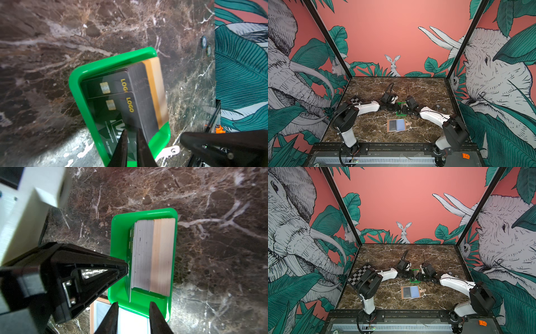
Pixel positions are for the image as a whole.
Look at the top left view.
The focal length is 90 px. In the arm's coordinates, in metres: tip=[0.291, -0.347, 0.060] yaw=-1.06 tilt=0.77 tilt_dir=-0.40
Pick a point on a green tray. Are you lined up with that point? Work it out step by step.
Green tray: pixel (116, 57)
Spot straight below the gripper: (128, 133)
Gap right in the picture ≈ -0.016 m
Gap up in the picture ≈ 0.069 m
Picture right, in the arm's axes = (cos(yaw), sin(yaw)) = (cos(-1.06), sin(-1.06)) = (0.489, -0.872)
Picture up, in the arm's axes = (-sin(yaw), cos(yaw)) = (0.872, 0.489)
Move = gap right × picture right + gap up × picture up = -0.016 × (0.489, -0.872) + 0.069 × (0.872, 0.489) = (0.052, 0.048) m
Target = tip + move = (0.291, -0.347) + (0.052, 0.048) = (0.343, -0.299) m
Distance to move = √(0.052² + 0.048²) = 0.071 m
Lined up (within 0.02 m)? 0.071 ≥ 0.02, so no
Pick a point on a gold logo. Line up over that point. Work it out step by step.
Gold logo: pixel (123, 83)
Spot straight below the gripper: (128, 133)
Gap right in the picture ≈ -0.008 m
Gap up in the picture ≈ 0.048 m
Picture right, in the arm's axes = (cos(yaw), sin(yaw)) = (cos(-1.06), sin(-1.06)) = (0.489, -0.872)
Picture up, in the arm's axes = (-sin(yaw), cos(yaw)) = (0.872, 0.489)
Move = gap right × picture right + gap up × picture up = -0.008 × (0.489, -0.872) + 0.048 × (0.872, 0.489) = (0.038, 0.030) m
Target = tip + move = (0.291, -0.347) + (0.038, 0.030) = (0.329, -0.317) m
Distance to move = √(0.038² + 0.030²) = 0.048 m
Already lined up (within 0.02 m)? 0.048 ≥ 0.02, so no
